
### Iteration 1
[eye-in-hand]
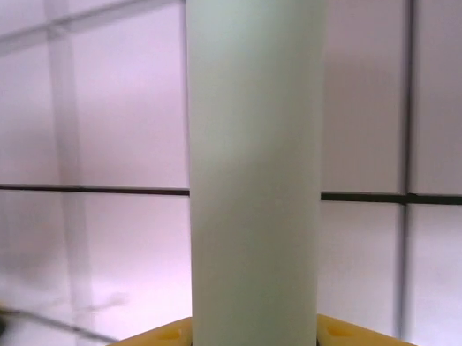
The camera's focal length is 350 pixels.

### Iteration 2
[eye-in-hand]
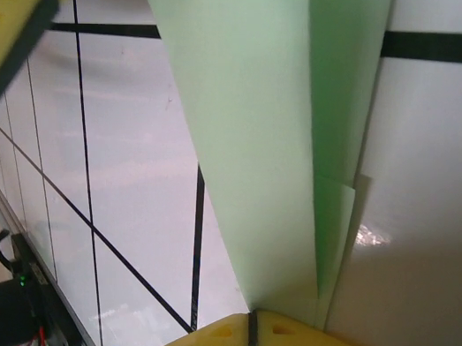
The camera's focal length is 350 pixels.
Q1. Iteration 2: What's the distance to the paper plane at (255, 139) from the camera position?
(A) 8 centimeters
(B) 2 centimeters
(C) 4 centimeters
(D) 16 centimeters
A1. A


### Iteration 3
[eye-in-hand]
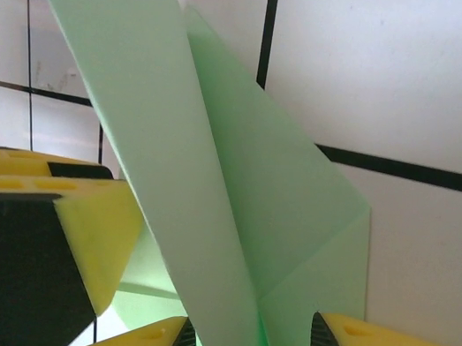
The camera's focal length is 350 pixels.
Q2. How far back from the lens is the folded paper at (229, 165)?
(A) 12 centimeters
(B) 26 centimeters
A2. A

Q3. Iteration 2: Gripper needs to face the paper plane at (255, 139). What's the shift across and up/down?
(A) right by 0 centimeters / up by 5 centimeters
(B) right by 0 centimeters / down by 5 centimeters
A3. A

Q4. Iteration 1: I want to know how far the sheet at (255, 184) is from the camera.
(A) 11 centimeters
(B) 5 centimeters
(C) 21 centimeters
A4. B

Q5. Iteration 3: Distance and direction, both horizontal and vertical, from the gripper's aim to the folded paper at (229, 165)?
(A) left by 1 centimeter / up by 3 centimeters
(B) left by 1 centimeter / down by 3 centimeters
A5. A

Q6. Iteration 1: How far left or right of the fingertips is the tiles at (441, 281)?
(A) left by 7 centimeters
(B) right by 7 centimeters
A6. B

